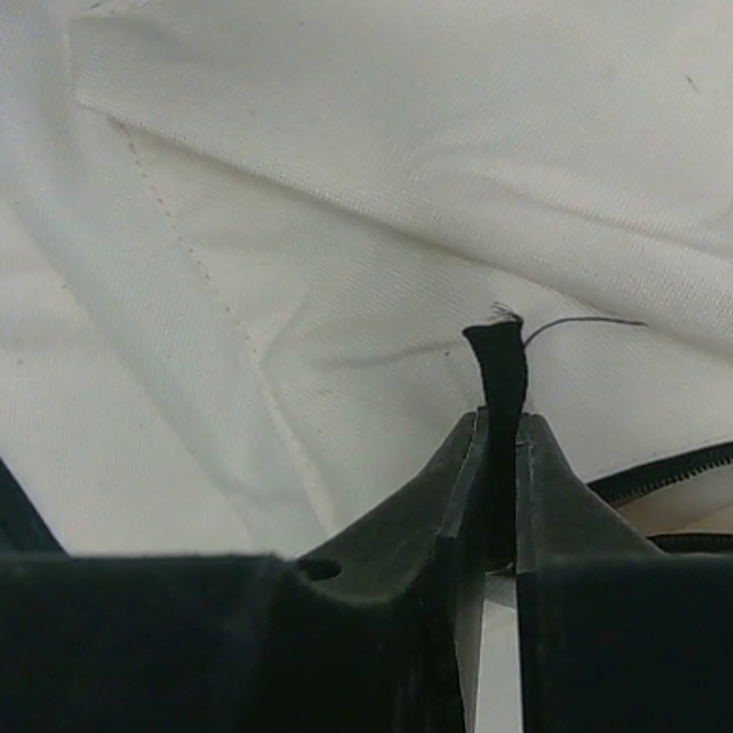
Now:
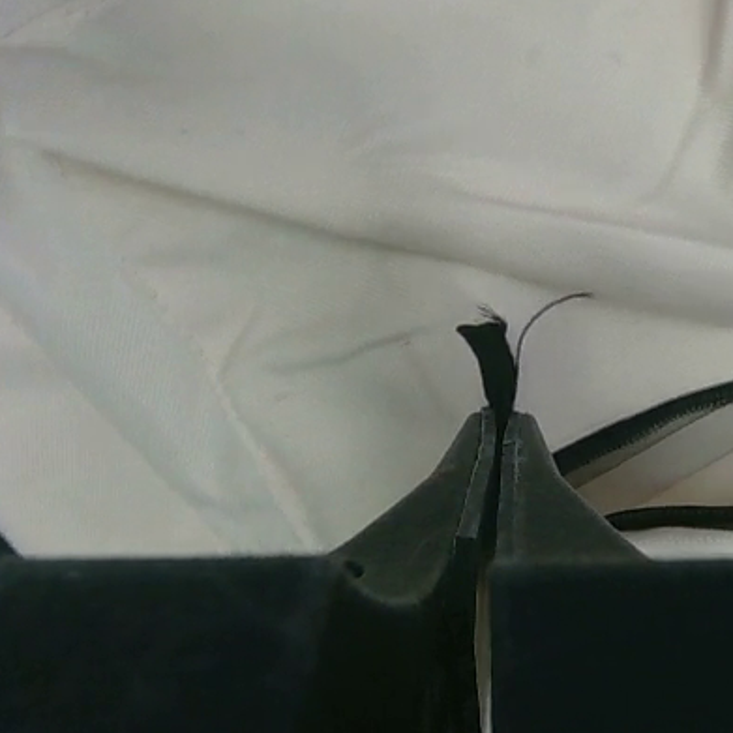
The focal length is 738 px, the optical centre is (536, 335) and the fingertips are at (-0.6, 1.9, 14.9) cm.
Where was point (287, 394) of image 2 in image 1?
[327, 389]
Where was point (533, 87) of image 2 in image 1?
[605, 102]
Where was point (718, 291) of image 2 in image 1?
out of view
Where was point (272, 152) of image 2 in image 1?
[339, 143]
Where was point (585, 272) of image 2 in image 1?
[640, 294]
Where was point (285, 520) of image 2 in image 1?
[314, 513]
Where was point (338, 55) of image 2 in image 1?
[414, 52]
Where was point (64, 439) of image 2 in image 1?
[103, 414]
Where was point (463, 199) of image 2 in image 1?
[525, 208]
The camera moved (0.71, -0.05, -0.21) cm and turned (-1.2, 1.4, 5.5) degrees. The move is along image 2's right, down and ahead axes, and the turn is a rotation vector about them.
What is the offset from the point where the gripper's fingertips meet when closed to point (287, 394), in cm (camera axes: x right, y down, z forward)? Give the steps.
Same point in image 1: (327, 389)
Lens distortion: small
Corrected for the turn = (327, 389) rotated by (1.2, -1.4, -5.5) degrees = (313, 395)
Disparity in x = 313 − 287 = 26 px
Pixels from centre = 313 − 536 = -223 px
Depth = (focal length × move right − pixels from centre × move ahead) / disparity = (738 × 0.71 − (-223) × (-0.21)) / 26 = (523.98 − 46.83) / 26 = 477.15 / 26 = 18.4 cm
Right of the camera = (x − centre x) × depth / focal length = (287 − 536) × 18.4 / 738 = -6.2 cm
Down from the camera = (y − centre y) × depth / focal length = (394 − 335) × 18.4 / 738 = 1.5 cm
From the fingertips = (right, down, depth) − fingertips = (-6.2, 1.5, 18.4) − (-0.6, 1.9, 14.9) = (-5.6, -0.4, 3.5) cm
Would the fingertips close on that exact spot? no
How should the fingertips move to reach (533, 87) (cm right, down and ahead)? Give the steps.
Same point in image 1: (605, 102)
Lens distortion: small
Corrected for the turn = (605, 102) rotated by (1.2, -1.4, -5.5) degrees = (564, 81)
Disparity in x = 564 − 533 = 31 px
Pixels from centre = 564 − 536 = 28 px
Depth = (focal length × move right − pixels from centre × move ahead) / disparity = (738 × 0.71 − 28 × (-0.21)) / 31 = (523.98 − (-5.88)) / 31 = 529.86 / 31 = 17.1 cm
Right of the camera = (x − centre x) × depth / focal length = (533 − 536) × 17.1 / 738 = -0.1 cm
Down from the camera = (y − centre y) × depth / focal length = (87 − 335) × 17.1 / 738 = -5.7 cm
From the fingertips = (right, down, depth) − fingertips = (-0.1, -5.7, 17.1) − (-0.6, 1.9, 14.9) = (0.5, -7.6, 2.2) cm
Would the fingertips close on that exact spot? no
